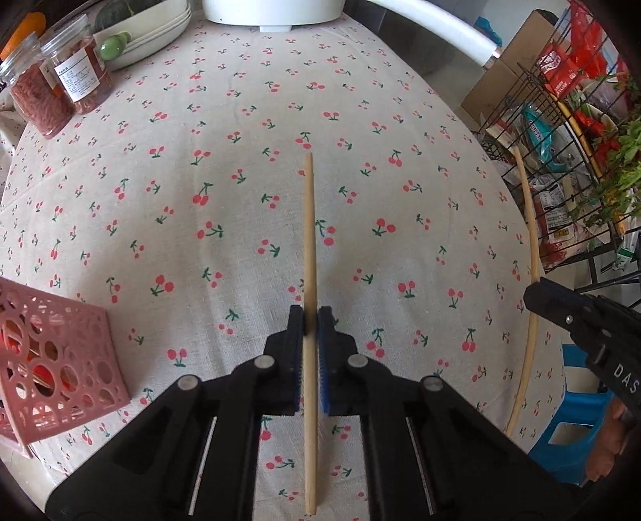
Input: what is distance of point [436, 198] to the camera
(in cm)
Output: Depth: 17.6 centimetres.
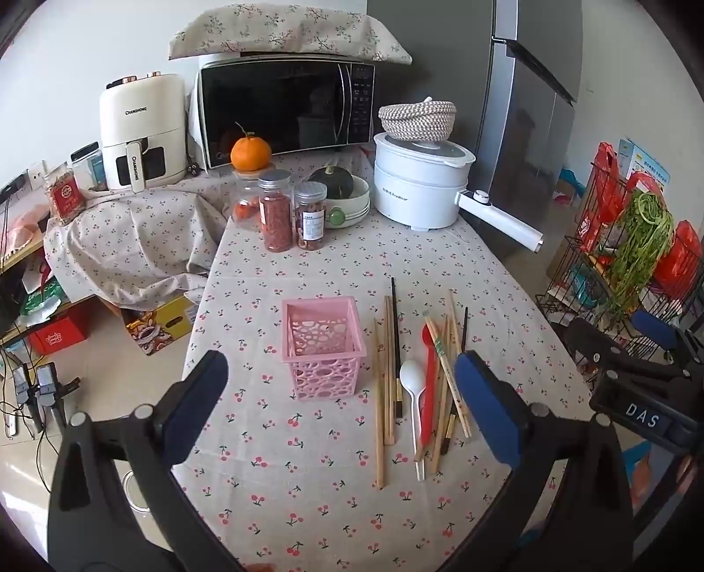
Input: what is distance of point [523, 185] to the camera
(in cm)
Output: Depth: 73.9 centimetres.
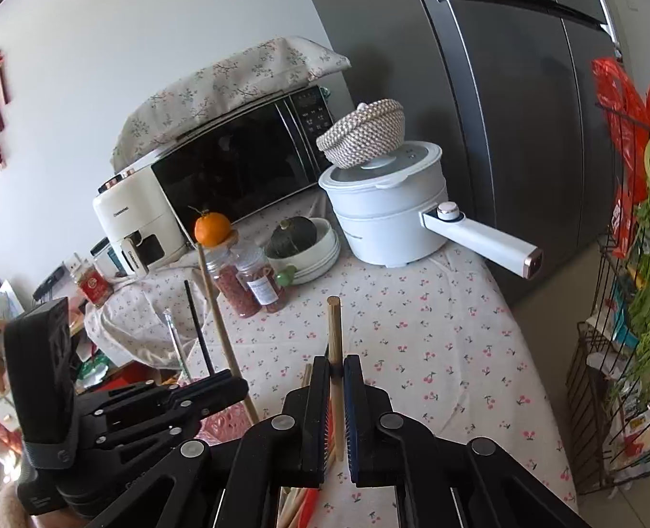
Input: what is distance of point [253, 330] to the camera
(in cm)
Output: Depth: 54.5 centimetres.
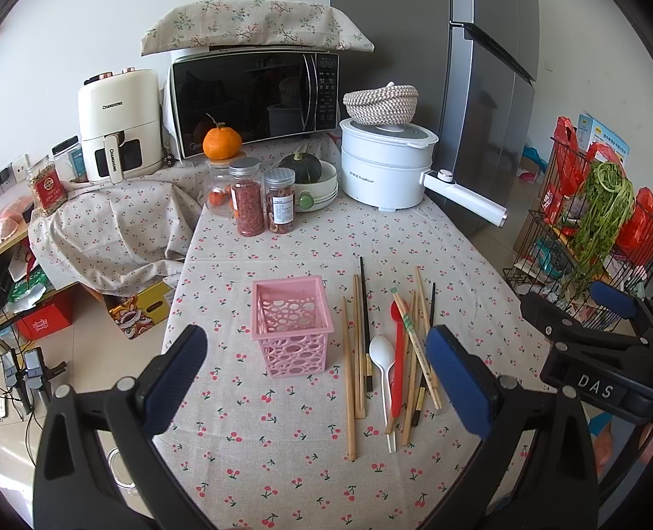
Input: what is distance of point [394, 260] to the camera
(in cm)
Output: Depth: 47.0 centimetres.
